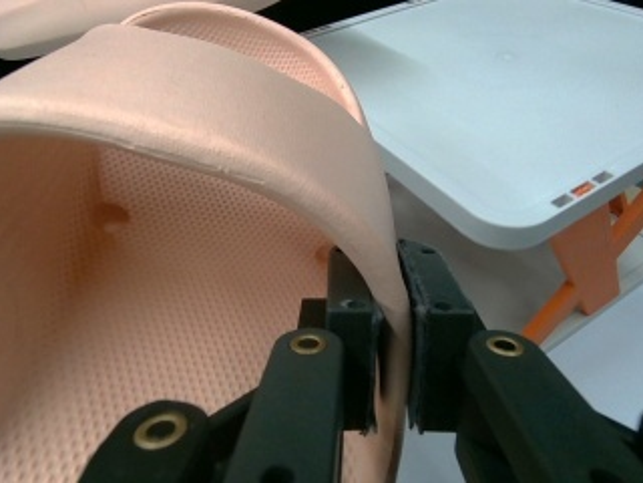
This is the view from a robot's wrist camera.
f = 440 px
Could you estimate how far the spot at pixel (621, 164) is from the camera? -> approx. 19.0 cm
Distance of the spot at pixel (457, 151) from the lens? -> approx. 21.0 cm
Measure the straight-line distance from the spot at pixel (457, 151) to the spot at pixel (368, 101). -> approx. 6.8 cm
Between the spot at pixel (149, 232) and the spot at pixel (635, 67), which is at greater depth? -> the spot at pixel (635, 67)
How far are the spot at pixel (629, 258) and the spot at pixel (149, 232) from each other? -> approx. 37.7 cm
